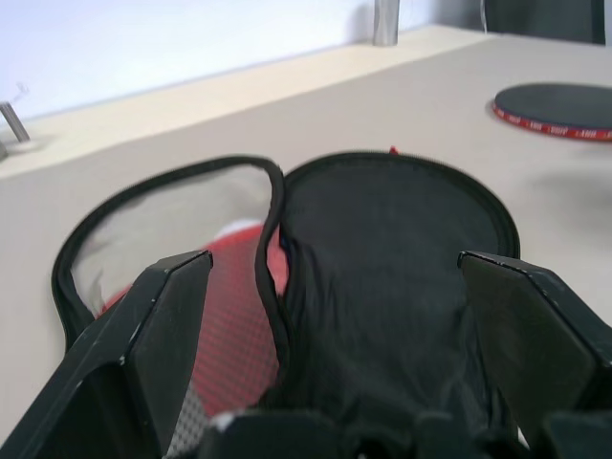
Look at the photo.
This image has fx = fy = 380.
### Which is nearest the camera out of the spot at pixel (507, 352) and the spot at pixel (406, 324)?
spot at pixel (507, 352)

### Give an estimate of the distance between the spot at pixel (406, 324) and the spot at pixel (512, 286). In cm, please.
13.7

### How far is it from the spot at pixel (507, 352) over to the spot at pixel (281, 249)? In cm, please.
19.0

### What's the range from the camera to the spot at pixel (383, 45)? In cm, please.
74.8

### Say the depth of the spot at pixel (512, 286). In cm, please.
7.9

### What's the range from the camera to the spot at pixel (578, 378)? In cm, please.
6.1

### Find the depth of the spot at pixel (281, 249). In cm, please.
26.0

